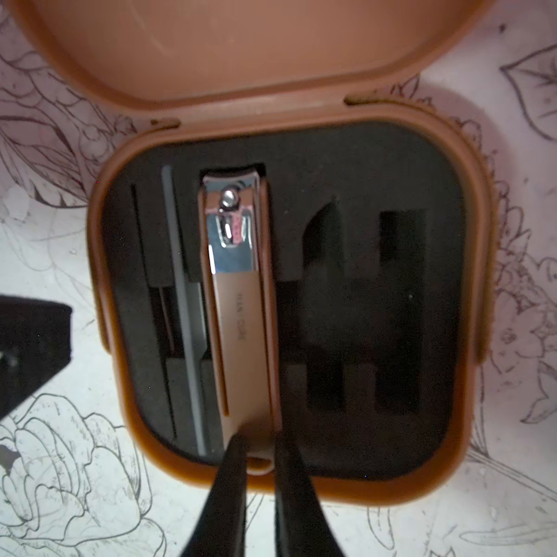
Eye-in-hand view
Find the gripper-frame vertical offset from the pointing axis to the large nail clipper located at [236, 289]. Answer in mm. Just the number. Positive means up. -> 46
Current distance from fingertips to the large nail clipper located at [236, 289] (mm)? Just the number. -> 48
